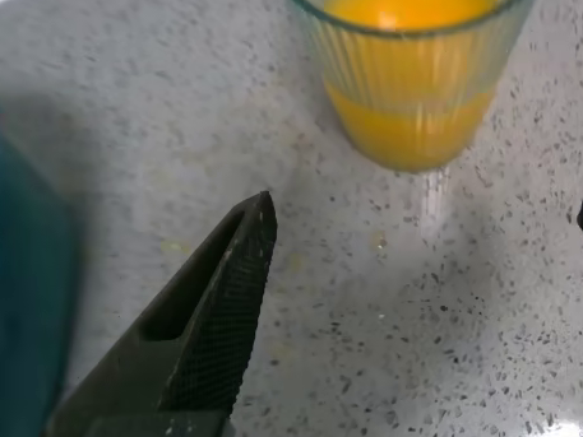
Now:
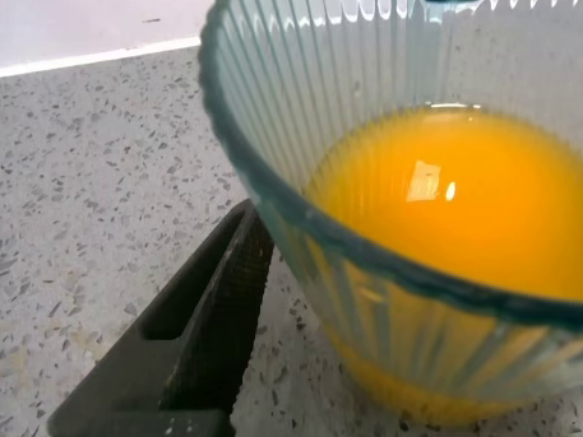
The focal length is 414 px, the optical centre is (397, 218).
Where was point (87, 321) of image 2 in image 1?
[191, 147]
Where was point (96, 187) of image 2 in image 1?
[159, 61]
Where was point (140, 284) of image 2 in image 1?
[215, 120]
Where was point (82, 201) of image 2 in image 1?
[154, 73]
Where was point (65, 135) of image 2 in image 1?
[118, 25]
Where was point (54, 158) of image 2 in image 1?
[119, 44]
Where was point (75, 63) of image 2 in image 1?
out of view
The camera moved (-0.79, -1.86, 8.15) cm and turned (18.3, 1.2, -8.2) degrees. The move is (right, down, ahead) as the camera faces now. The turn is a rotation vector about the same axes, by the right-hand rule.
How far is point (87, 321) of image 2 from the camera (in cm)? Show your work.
In image 1: (191, 147)
Lens distortion: small
With the camera's turn undone = (191, 147) rotated by (-18.3, -1.2, 8.2) degrees = (186, 251)
Parallax in x = 186 − 87 = 99 px
Pixels from centre = 186 − 397 = -211 px
Depth = (focal length × move right − pixels from centre × move ahead) / parallax = (414 × (-0.79) − (-211) × 8.15) / 99 = (-327.06 − (-1719.65)) / 99 = 1392.59 / 99 = 14.1 cm
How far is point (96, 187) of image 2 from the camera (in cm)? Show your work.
In image 1: (159, 61)
Lens distortion: small
With the camera's turn undone = (159, 61) rotated by (-18.3, -1.2, 8.2) degrees = (180, 169)
Parallax in x = 180 − 96 = 84 px
Pixels from centre = 180 − 397 = -217 px
Depth = (focal length × move right − pixels from centre × move ahead) / parallax = (414 × (-0.79) − (-217) × 8.15) / 84 = (-327.06 − (-1768.55)) / 84 = 1441.49 / 84 = 17.2 cm
